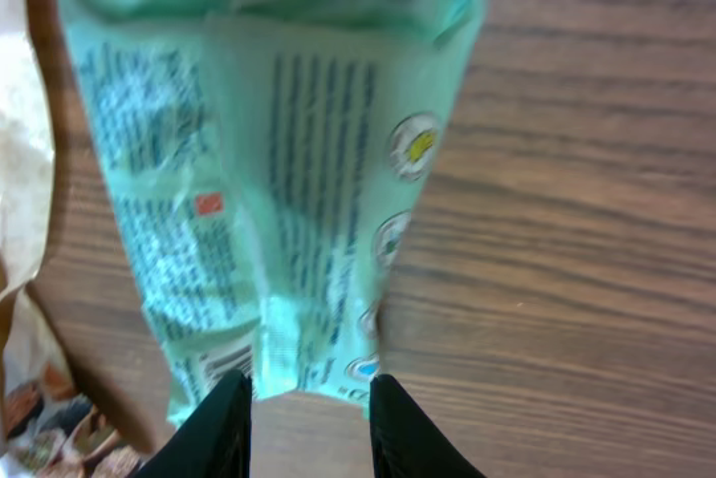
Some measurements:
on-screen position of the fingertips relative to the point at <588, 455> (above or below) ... above
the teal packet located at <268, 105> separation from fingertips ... 62 millimetres
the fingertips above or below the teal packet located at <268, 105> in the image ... below
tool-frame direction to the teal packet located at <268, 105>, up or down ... up
